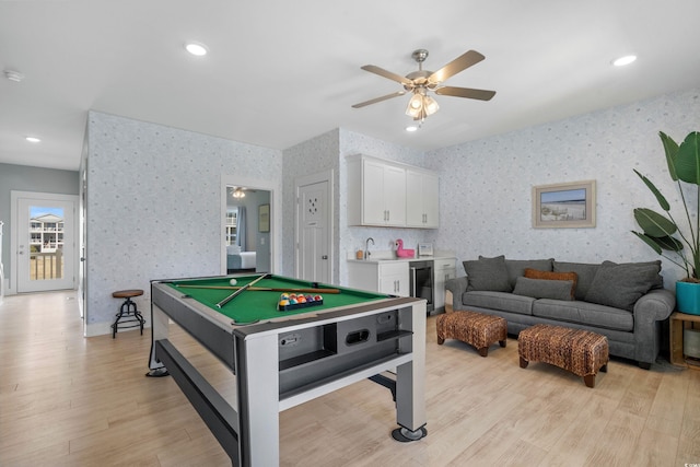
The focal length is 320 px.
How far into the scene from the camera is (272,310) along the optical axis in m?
1.70

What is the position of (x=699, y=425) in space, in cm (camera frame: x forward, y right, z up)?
(195, 213, -117)

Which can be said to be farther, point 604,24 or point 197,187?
point 197,187

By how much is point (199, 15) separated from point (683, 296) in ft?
14.9

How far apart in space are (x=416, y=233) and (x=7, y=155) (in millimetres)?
7580

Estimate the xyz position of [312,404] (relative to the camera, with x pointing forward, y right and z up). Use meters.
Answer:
(2.24, -0.26, -1.19)

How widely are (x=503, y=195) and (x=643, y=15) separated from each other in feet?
8.72

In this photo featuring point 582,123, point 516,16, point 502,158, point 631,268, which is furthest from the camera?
point 502,158

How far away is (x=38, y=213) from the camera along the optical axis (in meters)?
6.79

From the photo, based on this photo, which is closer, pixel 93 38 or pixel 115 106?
pixel 93 38

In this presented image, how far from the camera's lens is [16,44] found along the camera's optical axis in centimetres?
246

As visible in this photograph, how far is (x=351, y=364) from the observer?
1.63m

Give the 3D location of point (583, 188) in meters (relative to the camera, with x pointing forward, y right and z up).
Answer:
(3.92, 2.86, 0.55)

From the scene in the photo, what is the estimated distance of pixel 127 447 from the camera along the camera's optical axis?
5.87 ft

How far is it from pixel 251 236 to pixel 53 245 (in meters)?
4.91

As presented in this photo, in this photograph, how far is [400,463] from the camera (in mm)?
1643

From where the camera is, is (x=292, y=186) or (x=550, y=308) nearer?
(x=550, y=308)

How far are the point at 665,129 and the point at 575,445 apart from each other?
11.5ft

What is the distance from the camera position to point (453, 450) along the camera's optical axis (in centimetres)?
175

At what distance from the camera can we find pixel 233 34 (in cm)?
236

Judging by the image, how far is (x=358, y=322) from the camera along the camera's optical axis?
1596 millimetres

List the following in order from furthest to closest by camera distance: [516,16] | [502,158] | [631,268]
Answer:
1. [502,158]
2. [631,268]
3. [516,16]

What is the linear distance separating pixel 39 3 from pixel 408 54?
252 cm
